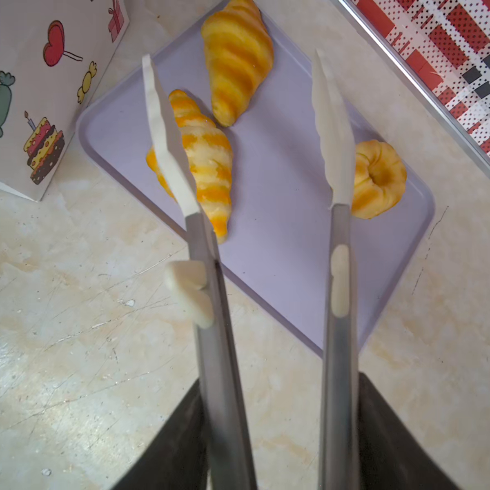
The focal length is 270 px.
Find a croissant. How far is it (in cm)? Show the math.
Position in the image: (239, 43)
Edges: (206, 66), (273, 57)
Apparent span = sqrt((273 - 206)^2 + (66 - 57)^2) = 68 px
Actual span: about 7.9 cm
Depth = focal length * actual span / apparent span = 270 * 7.9 / 68 = 31.4 cm
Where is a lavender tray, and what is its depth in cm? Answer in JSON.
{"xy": [274, 250], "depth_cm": 32.1}
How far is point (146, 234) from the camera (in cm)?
28.4
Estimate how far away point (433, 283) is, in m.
0.389
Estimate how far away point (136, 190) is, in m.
0.284
